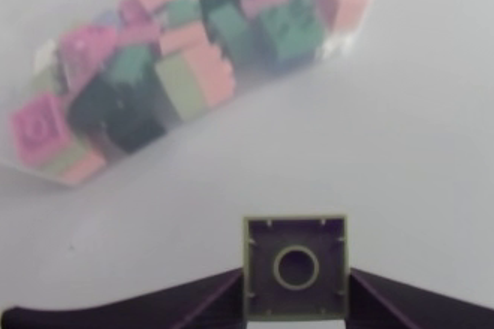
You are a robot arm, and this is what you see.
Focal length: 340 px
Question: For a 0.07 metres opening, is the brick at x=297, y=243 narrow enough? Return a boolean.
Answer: True

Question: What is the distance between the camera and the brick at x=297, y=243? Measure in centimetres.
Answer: It's roughly 10.2 centimetres from the lens.

